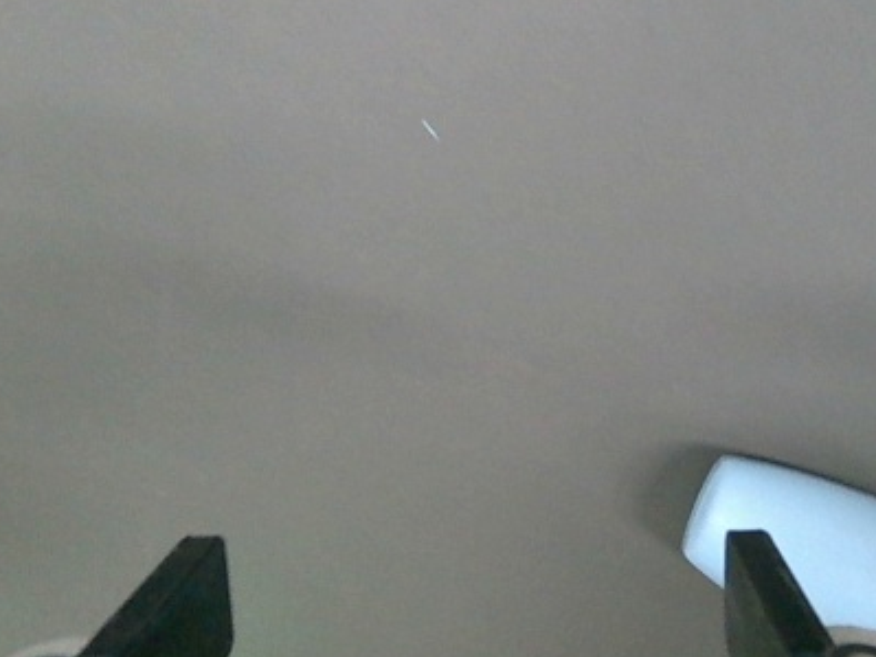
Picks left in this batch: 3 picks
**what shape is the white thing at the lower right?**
It's a block-like shape with rounded corners, partly cut off by the frame.

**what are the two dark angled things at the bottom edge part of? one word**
Gripper

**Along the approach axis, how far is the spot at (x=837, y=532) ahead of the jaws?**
Approximately 20.2 centimeters.

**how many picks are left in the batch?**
3 picks

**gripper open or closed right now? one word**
Open

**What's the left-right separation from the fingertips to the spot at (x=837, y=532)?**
Right 14.3 centimeters.

